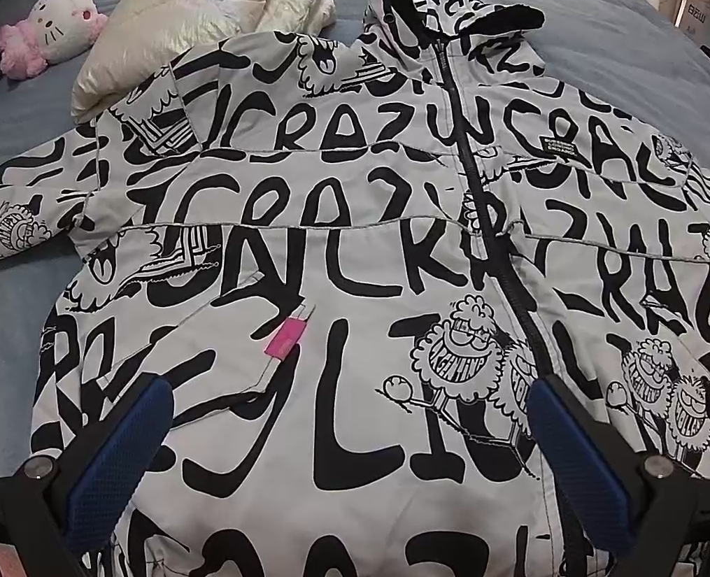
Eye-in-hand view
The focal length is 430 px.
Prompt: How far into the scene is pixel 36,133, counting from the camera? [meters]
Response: 0.506 m

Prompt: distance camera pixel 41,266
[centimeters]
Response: 36.0 cm

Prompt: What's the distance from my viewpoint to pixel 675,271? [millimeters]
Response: 347 mm

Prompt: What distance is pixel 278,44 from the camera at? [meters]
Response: 0.453 m

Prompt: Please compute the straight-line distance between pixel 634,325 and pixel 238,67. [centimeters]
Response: 49.3 cm

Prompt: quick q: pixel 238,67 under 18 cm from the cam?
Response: No

